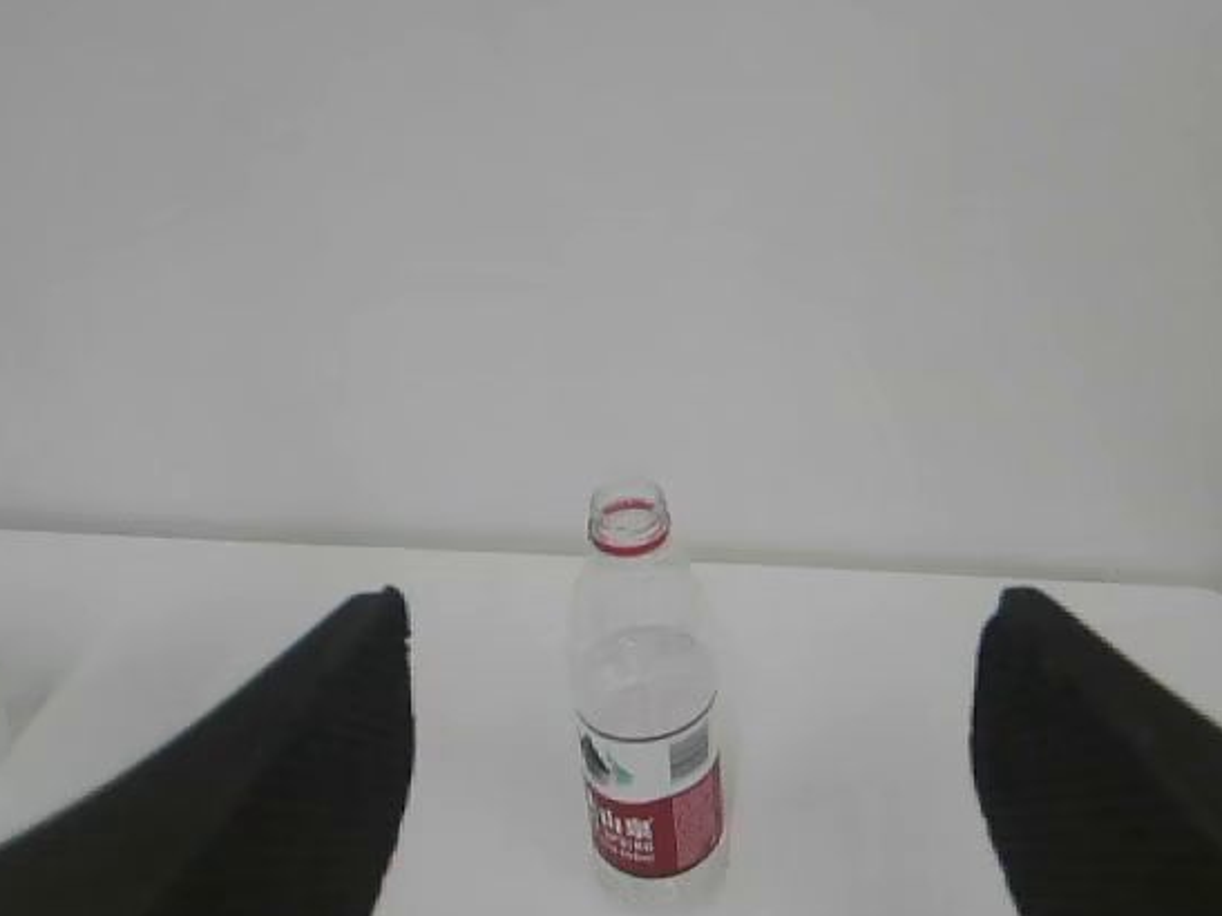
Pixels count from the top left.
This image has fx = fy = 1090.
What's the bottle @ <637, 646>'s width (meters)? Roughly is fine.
It's about 0.06 meters across.
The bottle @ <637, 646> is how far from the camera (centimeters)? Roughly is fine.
Somewhere near 44 centimeters.
